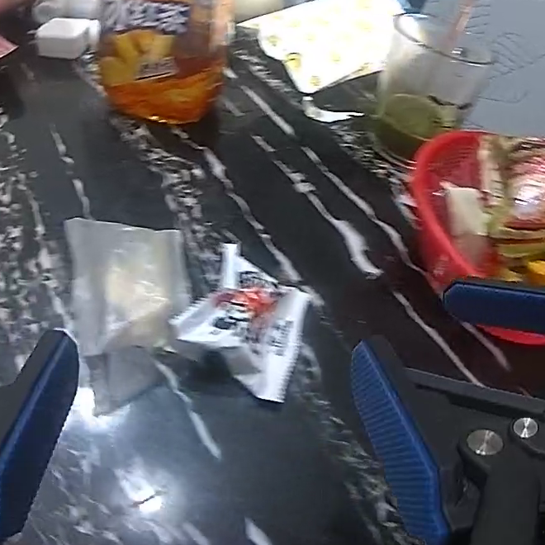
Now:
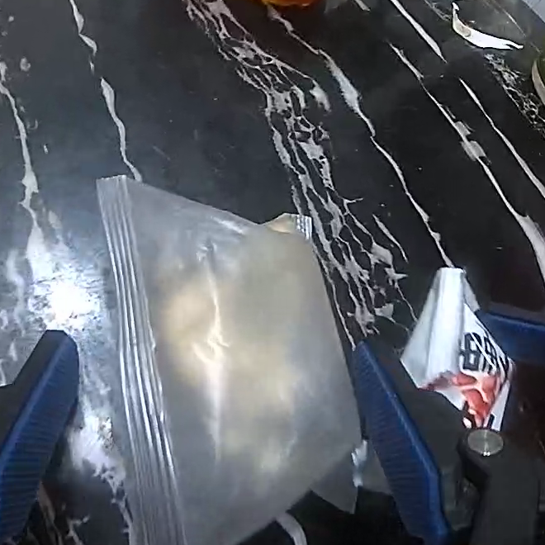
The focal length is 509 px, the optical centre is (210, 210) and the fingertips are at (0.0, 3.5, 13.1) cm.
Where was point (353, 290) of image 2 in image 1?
[206, 264]
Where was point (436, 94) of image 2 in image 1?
[281, 159]
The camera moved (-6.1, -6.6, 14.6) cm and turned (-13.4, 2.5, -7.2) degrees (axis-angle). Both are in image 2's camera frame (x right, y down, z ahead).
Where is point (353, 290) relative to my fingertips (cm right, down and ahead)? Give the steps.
Same point in image 1: (206, 264)
Lens distortion: small
With the camera's turn undone = (206, 264) rotated by (13.4, -2.5, 7.2) degrees = (184, 142)
Shift in x = 184 − 353 = -169 px
Pixels from centre = 184 − 210 = -26 px
Depth = (focal length × move right − pixels from centre × move ahead) / shift = (509 × (-6.1) − (-26) × 14.6) / (-169) = (-3104.9 − (-379.6)) / (-169) = -2725.3 / (-169) = 16.1 cm
Right of the camera ≈ 4.7 cm
Down from the camera ≈ 2.6 cm
From the fingertips = (right, down, depth) − fingertips = (4.7, 2.6, 16.1) − (0.0, 3.5, 13.1) = (4.7, -0.9, 3.0) cm
Would the fingertips close on that exact spot? no
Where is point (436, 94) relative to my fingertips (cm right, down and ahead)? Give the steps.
Same point in image 1: (281, 159)
Lens distortion: too large to triangulate
Estimated depth ≈ 22.3 cm
Right of the camera ≈ 10.9 cm
Down from the camera ≈ -5.6 cm
From the fingertips = (right, down, depth) − fingertips = (10.9, -5.6, 22.3) − (0.0, 3.5, 13.1) = (10.9, -9.1, 9.2) cm
Would the fingertips close on that exact spot? no
